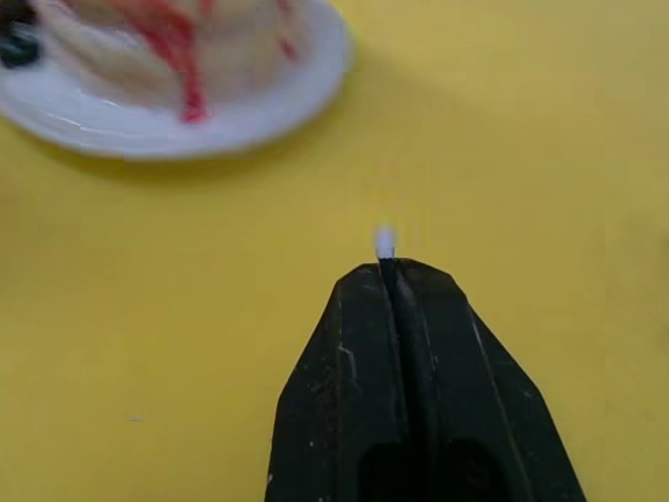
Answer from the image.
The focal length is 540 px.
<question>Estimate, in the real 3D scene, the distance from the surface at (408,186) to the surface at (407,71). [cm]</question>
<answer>Around 6.2 cm.</answer>
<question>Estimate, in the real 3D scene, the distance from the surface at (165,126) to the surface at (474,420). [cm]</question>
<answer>Around 12.5 cm.</answer>
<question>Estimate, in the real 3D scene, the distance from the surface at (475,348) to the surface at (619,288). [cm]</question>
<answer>Around 10.5 cm.</answer>
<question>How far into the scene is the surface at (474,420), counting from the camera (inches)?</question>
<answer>I'd estimate 2.4 in.</answer>
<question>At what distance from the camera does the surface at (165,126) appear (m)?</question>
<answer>That's 0.152 m.</answer>
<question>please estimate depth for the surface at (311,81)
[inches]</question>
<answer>Roughly 6.7 in.</answer>
